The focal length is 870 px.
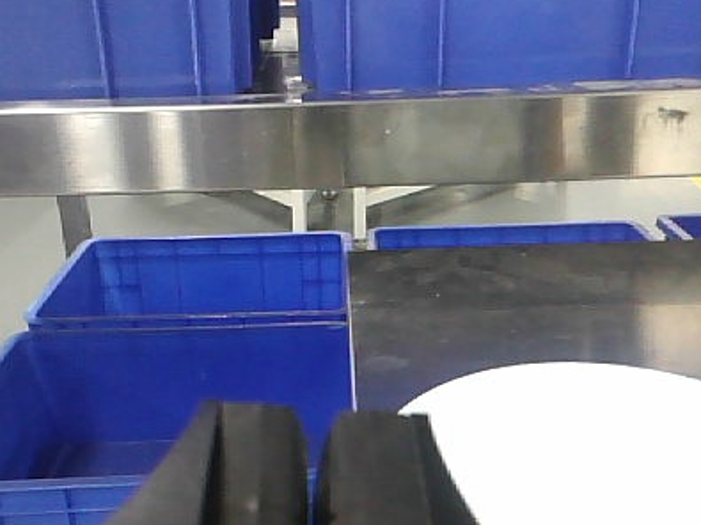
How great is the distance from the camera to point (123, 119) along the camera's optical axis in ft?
1.881

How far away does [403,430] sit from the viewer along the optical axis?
0.107 metres

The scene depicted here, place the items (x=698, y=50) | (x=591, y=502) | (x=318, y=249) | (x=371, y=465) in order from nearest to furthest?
1. (x=371, y=465)
2. (x=591, y=502)
3. (x=698, y=50)
4. (x=318, y=249)

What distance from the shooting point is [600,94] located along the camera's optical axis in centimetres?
58.3

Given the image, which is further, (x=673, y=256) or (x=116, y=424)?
(x=116, y=424)

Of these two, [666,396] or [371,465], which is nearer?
[371,465]

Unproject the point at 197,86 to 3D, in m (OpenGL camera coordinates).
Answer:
(-0.107, 0.123, -0.602)

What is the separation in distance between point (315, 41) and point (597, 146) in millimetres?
199

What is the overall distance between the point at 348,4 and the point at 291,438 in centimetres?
50.4

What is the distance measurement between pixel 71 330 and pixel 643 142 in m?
0.780

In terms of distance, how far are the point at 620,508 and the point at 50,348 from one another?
3.075ft

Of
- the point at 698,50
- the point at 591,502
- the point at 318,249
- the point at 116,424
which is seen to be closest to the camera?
the point at 591,502

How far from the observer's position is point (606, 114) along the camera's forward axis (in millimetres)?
585

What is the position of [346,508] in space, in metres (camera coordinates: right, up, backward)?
(0.000, -0.026, -0.091)

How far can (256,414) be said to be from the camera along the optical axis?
0.365ft

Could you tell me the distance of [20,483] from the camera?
0.789 m

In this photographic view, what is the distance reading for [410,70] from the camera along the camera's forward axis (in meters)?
0.601

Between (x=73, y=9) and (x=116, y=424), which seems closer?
(x=73, y=9)

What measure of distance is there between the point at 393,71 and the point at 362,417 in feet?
1.685

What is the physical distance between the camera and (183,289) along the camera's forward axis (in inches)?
58.38

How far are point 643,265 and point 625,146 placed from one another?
84mm

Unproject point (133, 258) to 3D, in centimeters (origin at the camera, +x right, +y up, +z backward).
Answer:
(-36.9, 0.7, -145.9)

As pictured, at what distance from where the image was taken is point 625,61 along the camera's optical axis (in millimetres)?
615
